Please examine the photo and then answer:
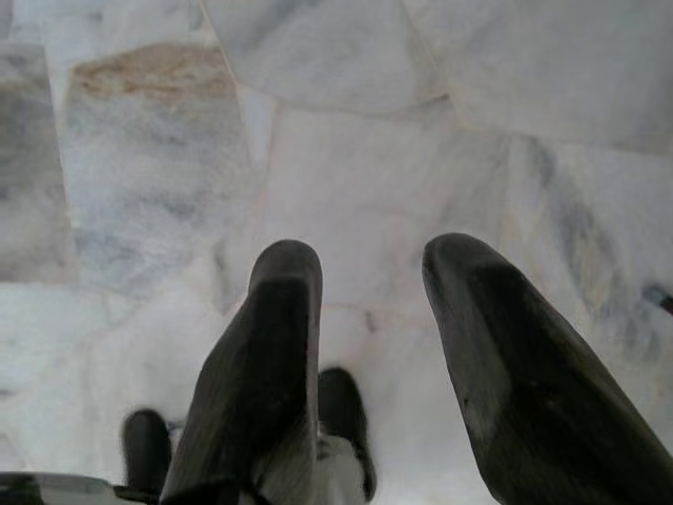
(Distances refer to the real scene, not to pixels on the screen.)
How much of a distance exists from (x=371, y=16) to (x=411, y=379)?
59.0 centimetres

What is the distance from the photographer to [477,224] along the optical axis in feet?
2.153

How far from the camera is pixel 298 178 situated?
674mm

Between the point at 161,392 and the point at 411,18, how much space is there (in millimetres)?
725

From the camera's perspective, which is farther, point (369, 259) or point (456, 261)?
point (369, 259)

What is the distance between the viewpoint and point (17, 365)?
0.668 meters

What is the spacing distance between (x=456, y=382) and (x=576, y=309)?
65.6 cm

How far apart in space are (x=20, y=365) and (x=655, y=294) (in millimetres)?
979

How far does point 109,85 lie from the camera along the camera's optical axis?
71.2 centimetres

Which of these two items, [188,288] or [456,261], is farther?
[188,288]

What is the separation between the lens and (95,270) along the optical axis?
26.61 inches

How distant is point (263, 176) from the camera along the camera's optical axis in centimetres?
67.7

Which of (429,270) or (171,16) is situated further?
(171,16)

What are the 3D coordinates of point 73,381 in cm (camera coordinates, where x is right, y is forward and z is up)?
(-40.5, 65.9, -20.5)

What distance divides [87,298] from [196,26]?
0.484 metres

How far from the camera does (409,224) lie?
2.162 ft

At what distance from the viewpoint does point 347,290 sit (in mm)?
651

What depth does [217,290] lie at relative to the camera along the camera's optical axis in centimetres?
66.1

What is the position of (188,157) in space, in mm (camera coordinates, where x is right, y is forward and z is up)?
(-235, 688, 151)

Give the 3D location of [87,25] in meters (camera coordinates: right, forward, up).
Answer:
(-0.423, 0.727, 0.388)

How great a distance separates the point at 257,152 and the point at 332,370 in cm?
36.4
